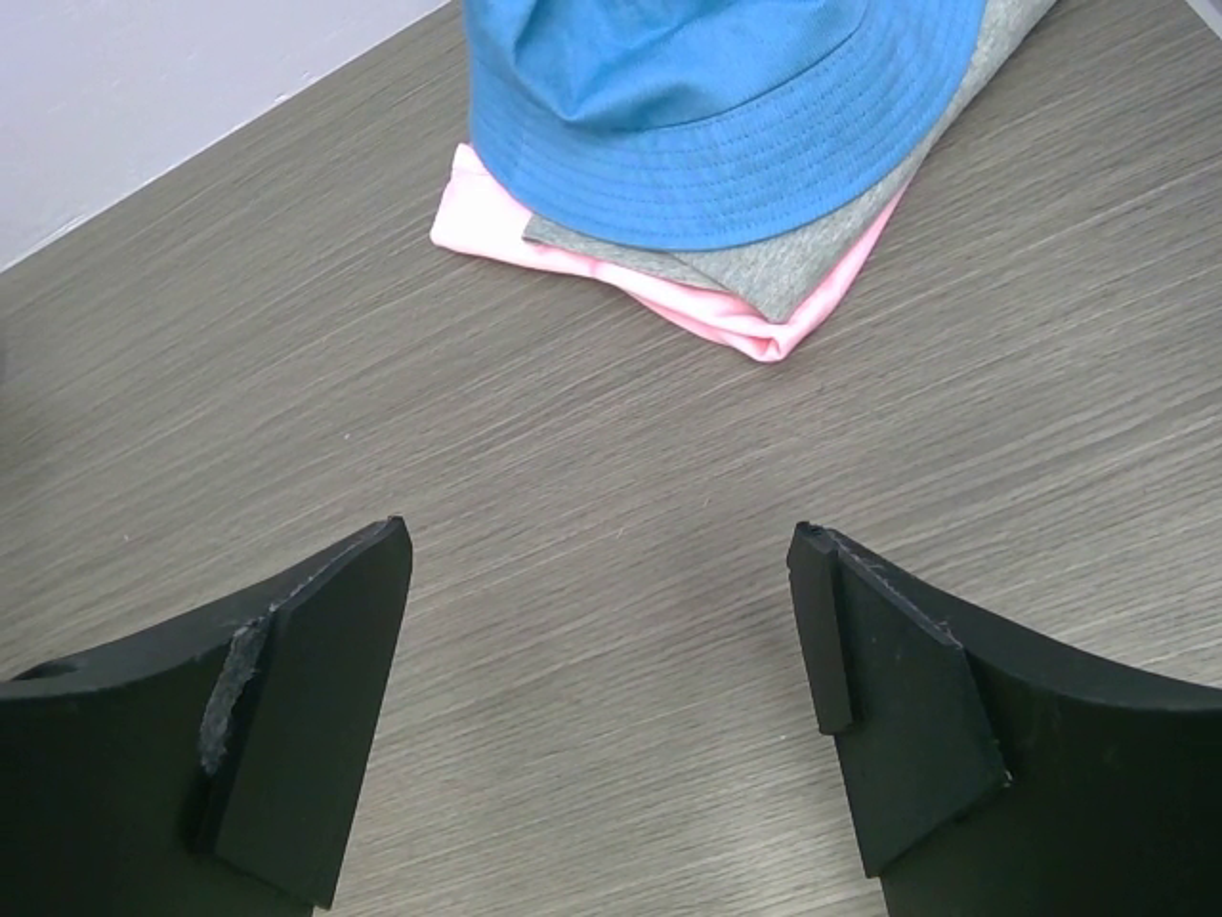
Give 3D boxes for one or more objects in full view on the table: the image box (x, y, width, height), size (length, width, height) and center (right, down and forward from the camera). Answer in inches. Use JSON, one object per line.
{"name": "pink folded cloth", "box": [432, 145, 471, 218], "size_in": [8.8, 2.9, 0.7], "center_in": [0.3, -3.9, 13.8]}

